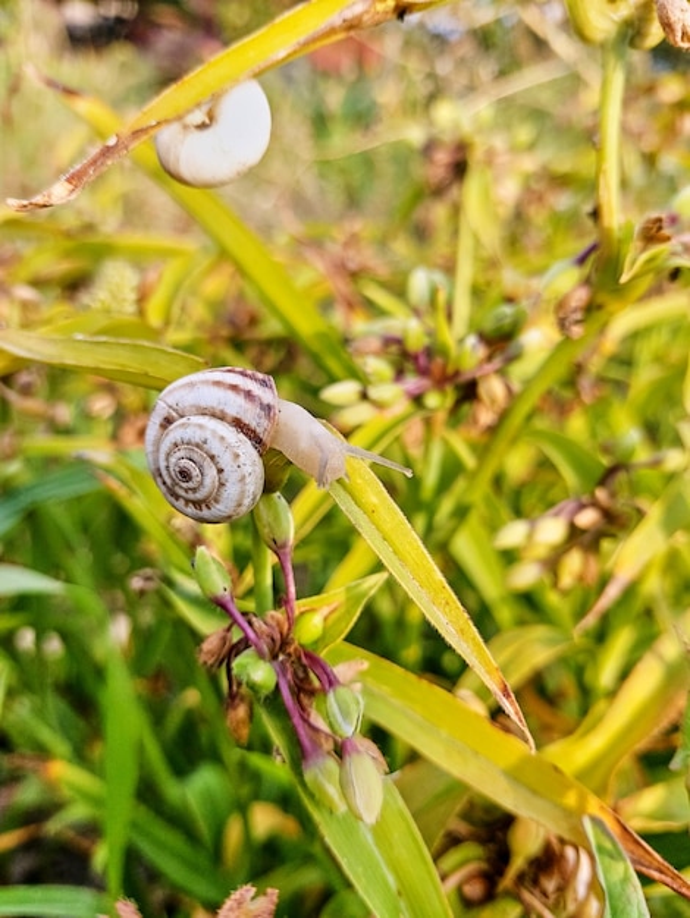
**Question:** Let me know the length of the cluster of buds at 291,676.
**Answer:** I'd say 40 millimeters.

